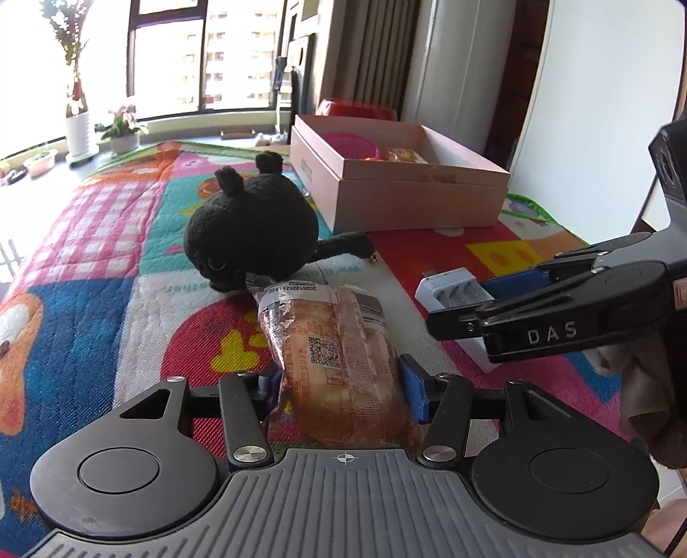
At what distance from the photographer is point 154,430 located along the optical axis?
0.061 m

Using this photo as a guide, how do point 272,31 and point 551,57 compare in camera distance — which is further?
point 272,31

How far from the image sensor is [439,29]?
2.592ft

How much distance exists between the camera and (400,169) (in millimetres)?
260

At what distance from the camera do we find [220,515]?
42 millimetres

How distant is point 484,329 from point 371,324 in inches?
1.96

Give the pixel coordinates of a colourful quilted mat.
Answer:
[86,301]

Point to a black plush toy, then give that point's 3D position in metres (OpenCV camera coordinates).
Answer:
(253, 228), at (-0.051, -0.031, 0.173)

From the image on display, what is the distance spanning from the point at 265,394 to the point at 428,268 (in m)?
0.193

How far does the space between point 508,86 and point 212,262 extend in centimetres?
131.3

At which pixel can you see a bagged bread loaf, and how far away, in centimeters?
(331, 344), 12.8 centimeters

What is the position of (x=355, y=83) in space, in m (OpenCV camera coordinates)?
(0.037, -0.748, 1.042)

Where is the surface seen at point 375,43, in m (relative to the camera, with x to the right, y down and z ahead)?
(0.111, -0.886, 0.945)

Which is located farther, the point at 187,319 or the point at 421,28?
the point at 421,28

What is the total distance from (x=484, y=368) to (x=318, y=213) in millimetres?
210

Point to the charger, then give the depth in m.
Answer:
(447, 288), 0.201 m

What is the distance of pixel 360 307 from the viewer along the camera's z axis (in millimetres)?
148

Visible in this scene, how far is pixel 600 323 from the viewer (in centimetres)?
8.9

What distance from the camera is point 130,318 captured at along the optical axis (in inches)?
6.73

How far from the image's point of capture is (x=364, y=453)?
0.062 meters

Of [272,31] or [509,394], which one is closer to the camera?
[509,394]
